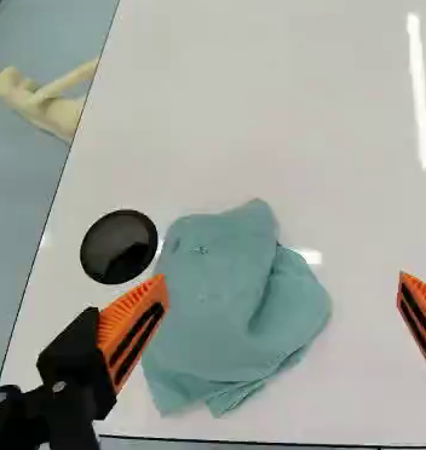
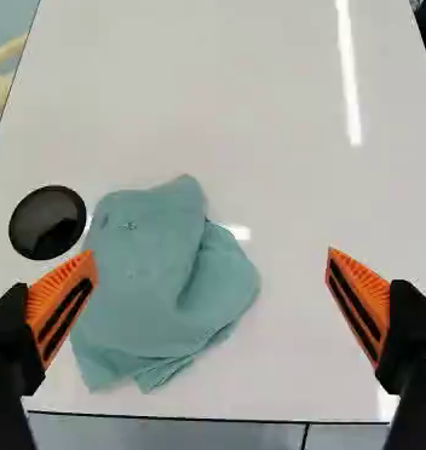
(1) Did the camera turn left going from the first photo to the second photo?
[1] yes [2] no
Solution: [2]
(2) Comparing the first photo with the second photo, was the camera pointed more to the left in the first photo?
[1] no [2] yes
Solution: [2]
